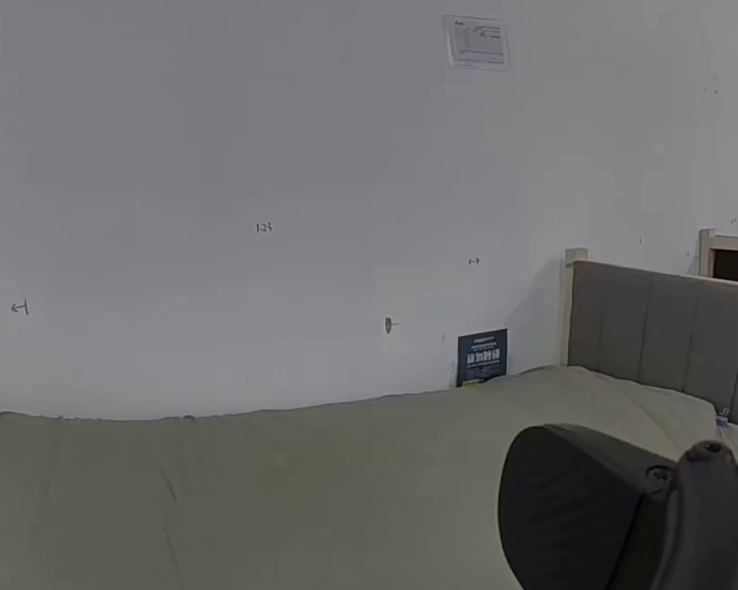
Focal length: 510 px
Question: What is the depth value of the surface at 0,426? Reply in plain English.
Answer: The surface at 0,426 sits about 95 centimeters away.

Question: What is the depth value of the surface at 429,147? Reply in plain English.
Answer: The surface at 429,147 sits about 139 centimeters away.

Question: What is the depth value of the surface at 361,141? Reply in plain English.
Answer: The surface at 361,141 sits about 131 centimeters away.

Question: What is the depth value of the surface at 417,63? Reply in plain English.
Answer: The surface at 417,63 sits about 133 centimeters away.

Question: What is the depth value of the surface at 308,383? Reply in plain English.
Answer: The surface at 308,383 sits about 137 centimeters away.

